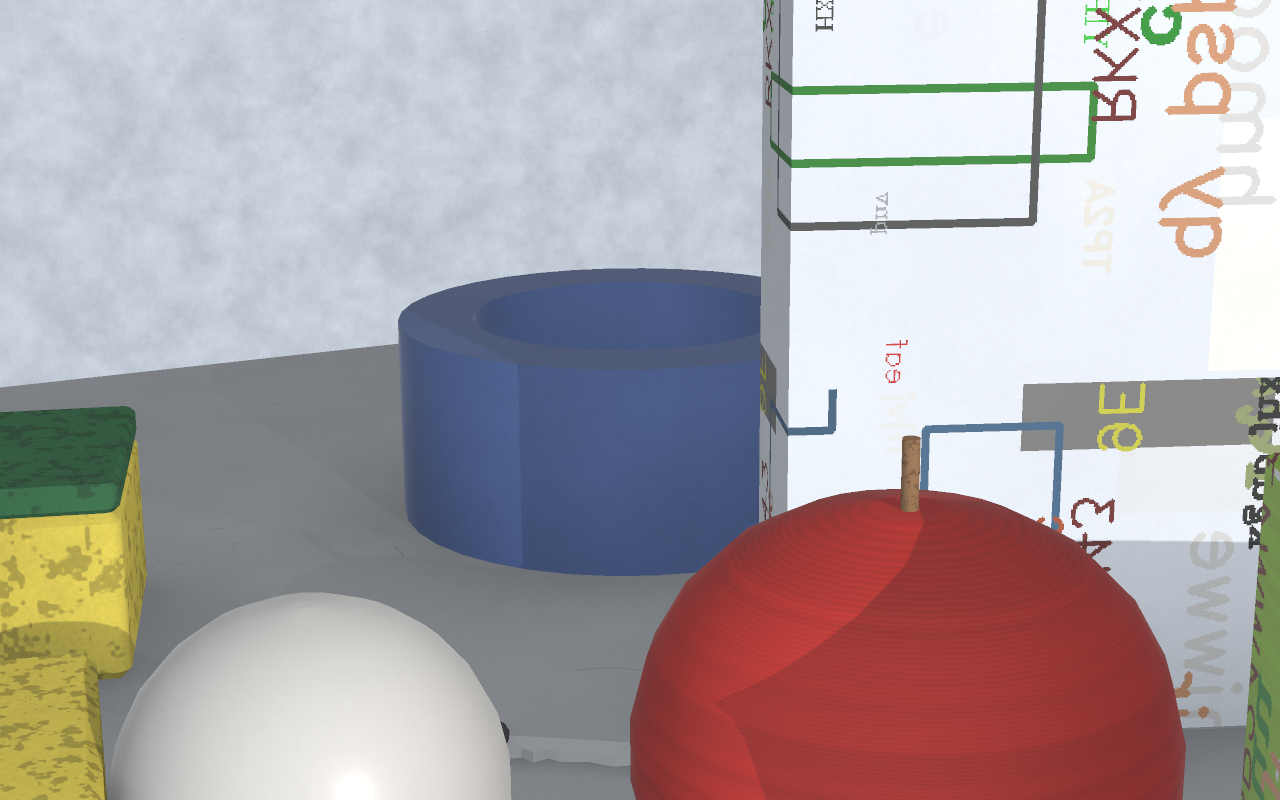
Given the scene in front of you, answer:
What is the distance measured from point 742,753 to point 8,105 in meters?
2.727

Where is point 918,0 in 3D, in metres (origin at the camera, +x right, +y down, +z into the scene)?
(0.046, -0.067, 0.349)

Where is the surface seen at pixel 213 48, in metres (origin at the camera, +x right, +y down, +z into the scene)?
(-0.583, -0.480, 2.855)

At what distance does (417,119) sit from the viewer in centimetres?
294.1

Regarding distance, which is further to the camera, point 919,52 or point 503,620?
point 503,620

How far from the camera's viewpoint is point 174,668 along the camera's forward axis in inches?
11.34

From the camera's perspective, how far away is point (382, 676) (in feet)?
0.927

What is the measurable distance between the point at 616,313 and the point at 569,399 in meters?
0.093

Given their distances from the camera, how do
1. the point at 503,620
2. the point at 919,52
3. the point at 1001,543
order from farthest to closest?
the point at 503,620 → the point at 919,52 → the point at 1001,543

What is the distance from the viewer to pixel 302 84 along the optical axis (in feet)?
9.494

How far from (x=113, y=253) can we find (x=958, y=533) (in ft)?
8.976

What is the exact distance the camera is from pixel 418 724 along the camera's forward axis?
281 millimetres

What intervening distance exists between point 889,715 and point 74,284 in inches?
108.82

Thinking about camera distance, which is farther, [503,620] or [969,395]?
[503,620]

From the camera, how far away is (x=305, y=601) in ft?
0.964

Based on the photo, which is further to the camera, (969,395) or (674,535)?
(674,535)

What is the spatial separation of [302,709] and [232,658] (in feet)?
0.045

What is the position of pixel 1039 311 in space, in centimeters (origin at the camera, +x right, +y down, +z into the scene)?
(7.0, -1.5, 36.4)

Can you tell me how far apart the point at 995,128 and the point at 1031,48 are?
1.5 cm

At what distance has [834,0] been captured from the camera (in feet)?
1.140

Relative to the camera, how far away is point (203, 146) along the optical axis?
288.5 centimetres

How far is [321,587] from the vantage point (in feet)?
1.528

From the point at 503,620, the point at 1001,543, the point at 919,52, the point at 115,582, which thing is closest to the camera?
the point at 1001,543
